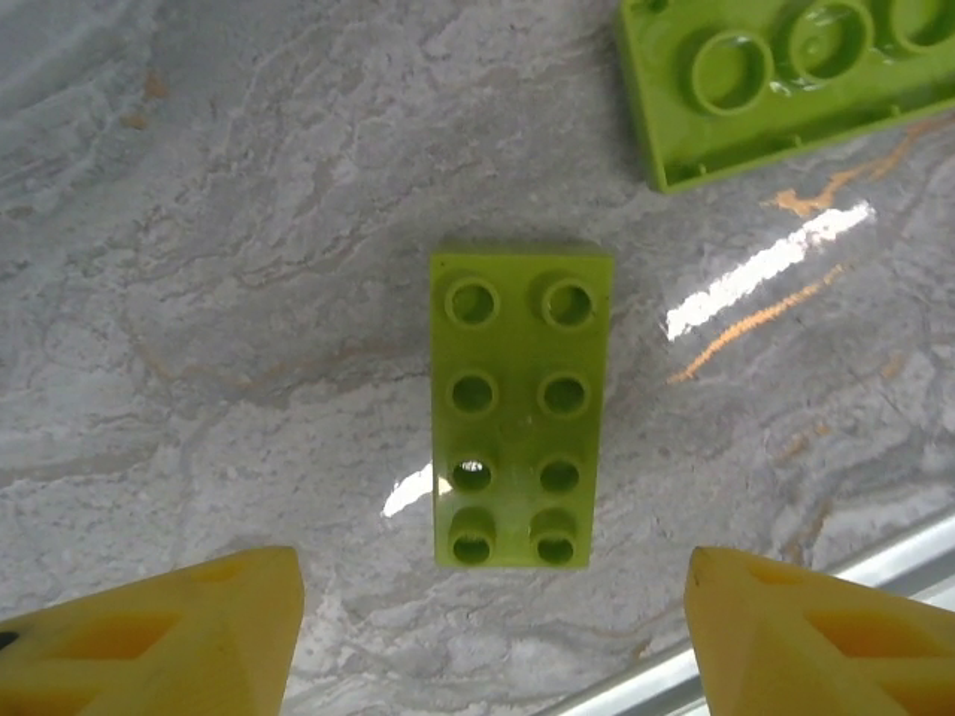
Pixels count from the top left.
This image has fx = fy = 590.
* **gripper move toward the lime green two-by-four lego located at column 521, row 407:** right 5 millimetres, up 18 millimetres and forward 23 millimetres
